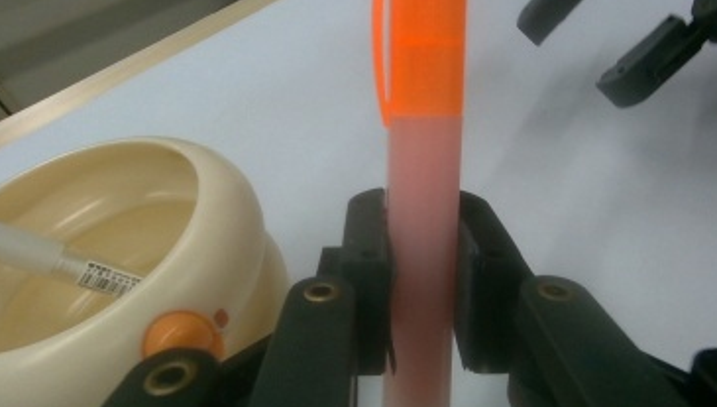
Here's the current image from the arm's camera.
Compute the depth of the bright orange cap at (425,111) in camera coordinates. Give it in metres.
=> Around 0.072 metres.
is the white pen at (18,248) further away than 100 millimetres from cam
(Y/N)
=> Y.
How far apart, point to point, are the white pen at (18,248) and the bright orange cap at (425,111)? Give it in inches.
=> I get 5.2 inches.
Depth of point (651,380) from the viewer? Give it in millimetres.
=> Close to 50 millimetres.
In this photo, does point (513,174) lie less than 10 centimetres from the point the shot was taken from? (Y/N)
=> N.
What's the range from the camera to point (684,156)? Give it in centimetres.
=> Depth: 24.6 centimetres.
